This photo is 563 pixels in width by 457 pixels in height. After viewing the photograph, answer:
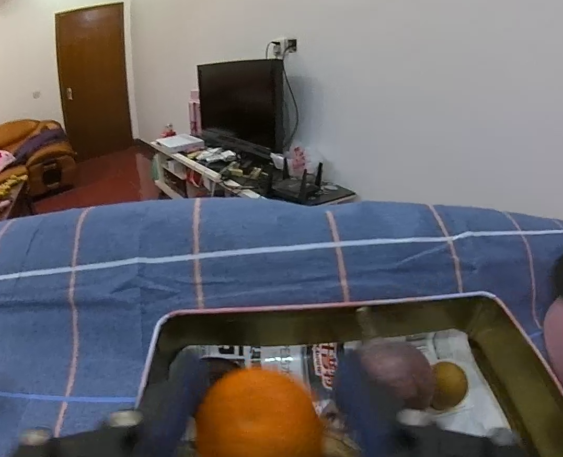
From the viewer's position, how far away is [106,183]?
280.8 cm

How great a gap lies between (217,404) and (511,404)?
17.8 cm

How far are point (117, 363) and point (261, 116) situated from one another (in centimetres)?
144.5

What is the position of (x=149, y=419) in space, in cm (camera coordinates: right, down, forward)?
(-3.4, 4.8, 6.6)

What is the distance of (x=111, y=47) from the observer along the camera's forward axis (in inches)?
127.10

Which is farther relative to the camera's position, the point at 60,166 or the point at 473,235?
the point at 60,166

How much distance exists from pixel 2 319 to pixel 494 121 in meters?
1.130

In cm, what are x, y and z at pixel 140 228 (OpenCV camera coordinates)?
(-9.5, -0.2, 20.3)

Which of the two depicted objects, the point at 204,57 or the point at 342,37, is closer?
the point at 342,37

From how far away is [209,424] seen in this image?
82 millimetres

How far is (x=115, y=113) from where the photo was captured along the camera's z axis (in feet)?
12.002

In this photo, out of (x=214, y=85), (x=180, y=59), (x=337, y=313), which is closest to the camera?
(x=337, y=313)

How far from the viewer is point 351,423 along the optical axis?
0.256 feet

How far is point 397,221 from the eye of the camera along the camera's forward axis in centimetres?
22.2

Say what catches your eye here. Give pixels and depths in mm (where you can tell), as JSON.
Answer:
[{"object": "blue checked cloth", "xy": [69, 285], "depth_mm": 179}, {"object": "yellow-brown fruit", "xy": [449, 384], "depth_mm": 139}, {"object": "purple fruit", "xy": [398, 371], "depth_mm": 122}, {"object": "orange", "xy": [258, 424], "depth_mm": 80}, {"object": "open gold-walled tin box", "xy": [534, 389]}]

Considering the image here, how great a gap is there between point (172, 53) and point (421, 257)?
2925 millimetres

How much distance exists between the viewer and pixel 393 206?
23.6 cm

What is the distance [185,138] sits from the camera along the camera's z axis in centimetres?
202.1
